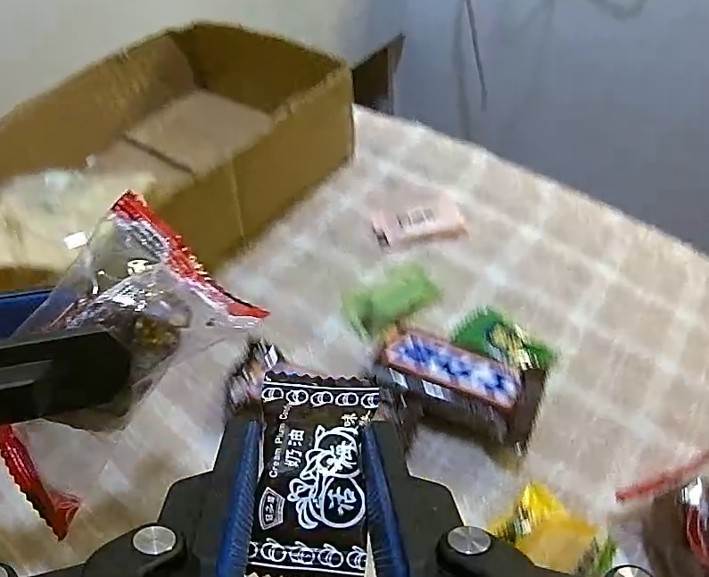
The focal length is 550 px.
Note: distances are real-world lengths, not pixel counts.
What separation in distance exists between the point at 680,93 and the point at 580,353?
1.706 ft

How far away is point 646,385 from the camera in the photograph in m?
0.23

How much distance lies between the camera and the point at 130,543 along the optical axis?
2.82 inches

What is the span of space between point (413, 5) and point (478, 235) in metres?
0.57

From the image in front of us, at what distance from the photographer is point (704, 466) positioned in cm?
19.8

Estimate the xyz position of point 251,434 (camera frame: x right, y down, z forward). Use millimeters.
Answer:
(-20, 30, 107)

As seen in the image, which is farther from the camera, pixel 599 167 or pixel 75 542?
pixel 599 167

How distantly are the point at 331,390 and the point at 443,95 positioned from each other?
75.2 centimetres

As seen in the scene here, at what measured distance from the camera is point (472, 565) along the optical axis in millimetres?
72

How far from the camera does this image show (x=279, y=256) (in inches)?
11.29

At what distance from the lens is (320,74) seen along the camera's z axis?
1.032 ft

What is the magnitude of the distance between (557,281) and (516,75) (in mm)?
536

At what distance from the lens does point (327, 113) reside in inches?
11.55

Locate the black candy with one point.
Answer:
(314, 483)

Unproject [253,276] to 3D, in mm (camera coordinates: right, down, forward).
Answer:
(-51, -6, 278)

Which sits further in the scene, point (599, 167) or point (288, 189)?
point (599, 167)

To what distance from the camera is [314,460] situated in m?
0.11

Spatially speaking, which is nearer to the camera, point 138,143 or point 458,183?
point 458,183
